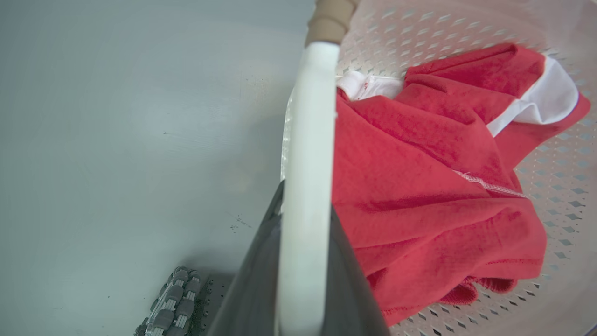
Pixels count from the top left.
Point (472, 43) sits 16.1 centimetres from the camera.
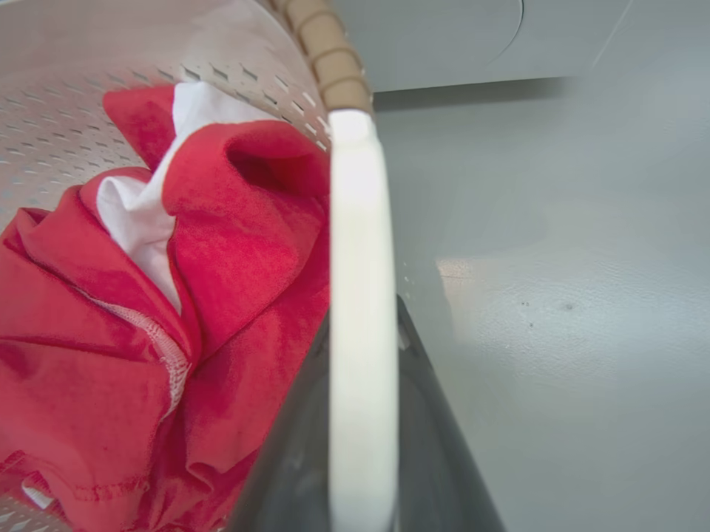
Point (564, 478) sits 17.5 centimetres from the camera.
